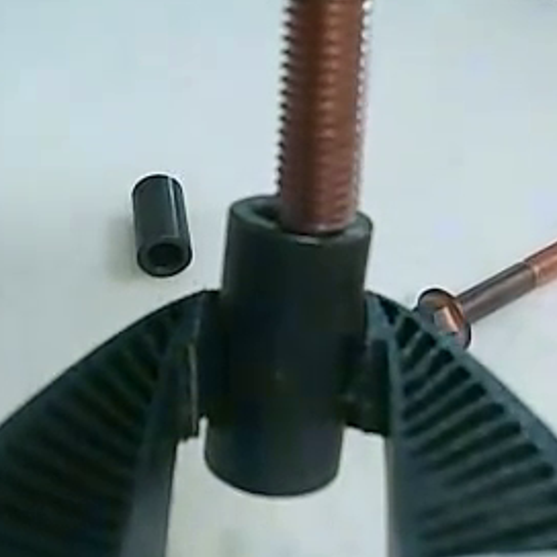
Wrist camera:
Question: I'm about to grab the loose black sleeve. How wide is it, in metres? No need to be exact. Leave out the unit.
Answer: 0.02

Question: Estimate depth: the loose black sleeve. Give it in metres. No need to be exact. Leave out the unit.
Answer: 0.31

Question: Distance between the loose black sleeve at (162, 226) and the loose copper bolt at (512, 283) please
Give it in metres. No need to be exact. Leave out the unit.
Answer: 0.12

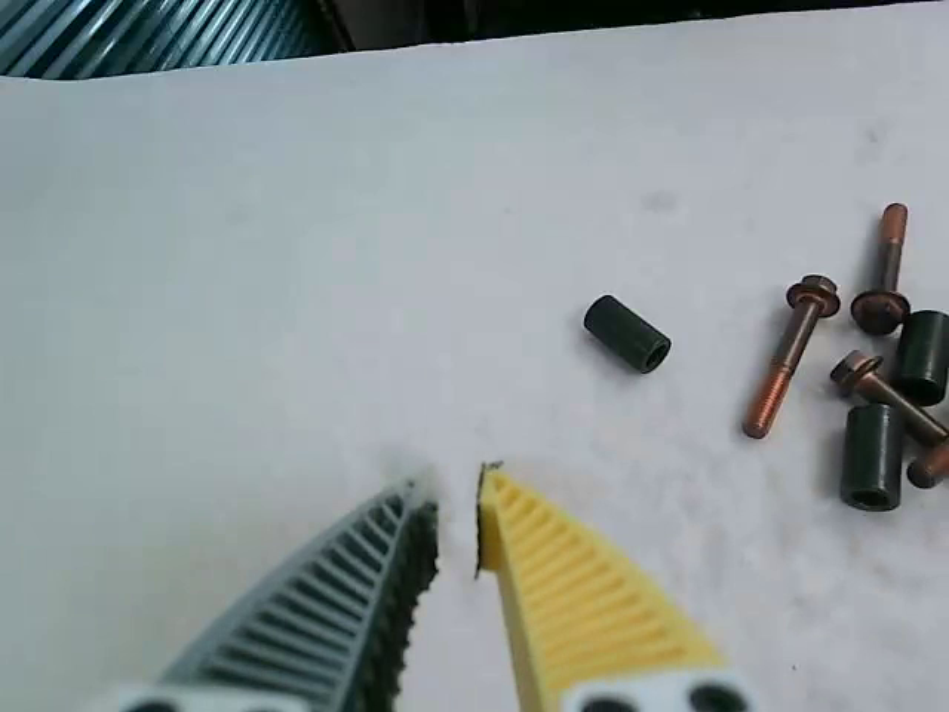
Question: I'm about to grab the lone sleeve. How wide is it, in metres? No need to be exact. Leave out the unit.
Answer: 0.02

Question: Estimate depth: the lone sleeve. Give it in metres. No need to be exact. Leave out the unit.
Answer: 0.28

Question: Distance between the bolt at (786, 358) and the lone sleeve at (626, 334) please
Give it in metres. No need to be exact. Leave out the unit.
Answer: 0.06

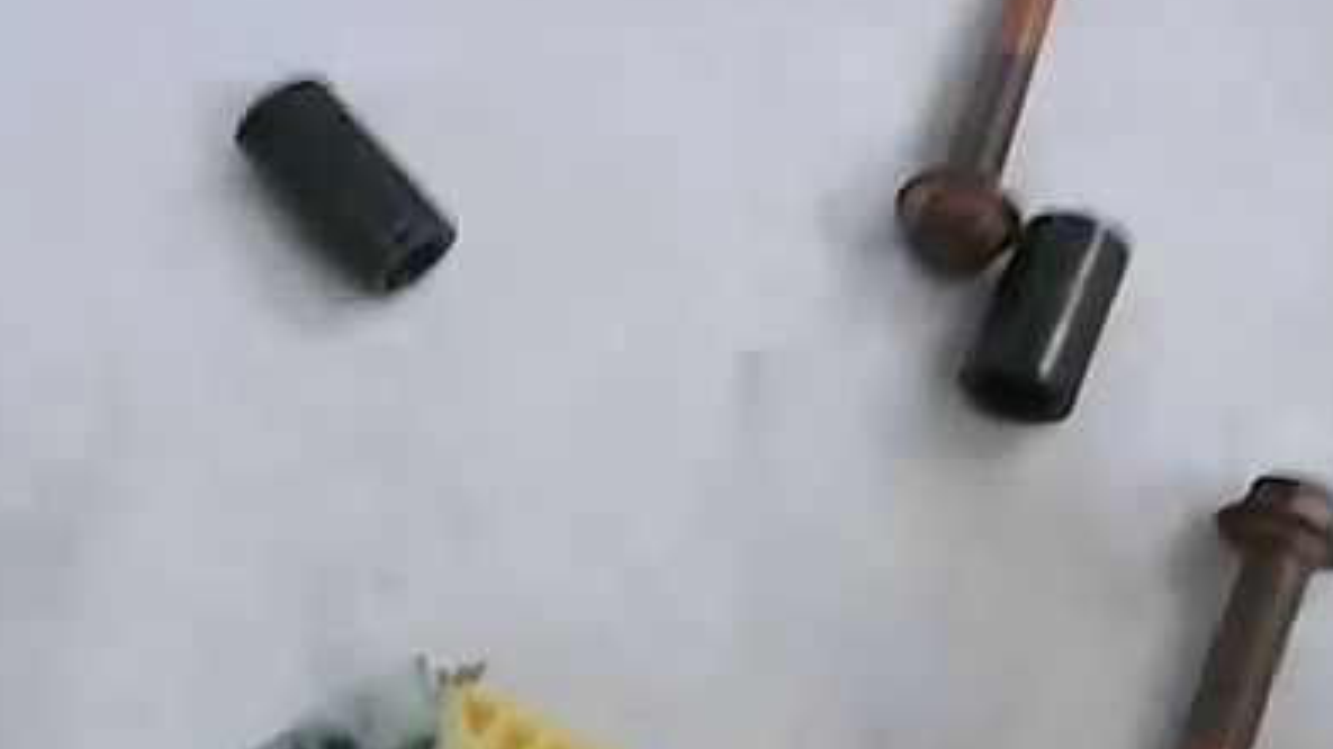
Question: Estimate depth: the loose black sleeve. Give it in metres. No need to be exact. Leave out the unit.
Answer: 0.23

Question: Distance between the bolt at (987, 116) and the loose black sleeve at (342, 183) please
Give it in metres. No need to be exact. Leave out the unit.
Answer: 0.11

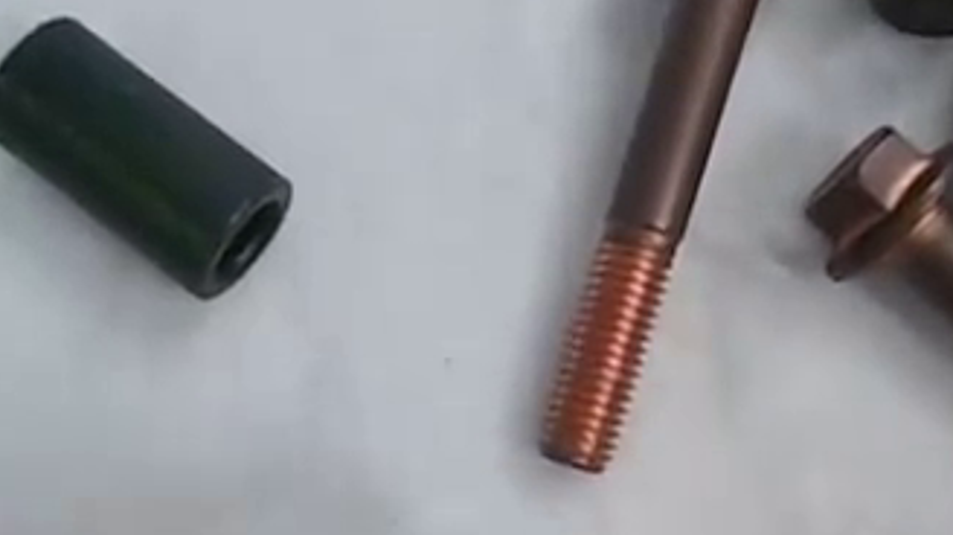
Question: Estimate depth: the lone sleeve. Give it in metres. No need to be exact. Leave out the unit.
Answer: 0.16

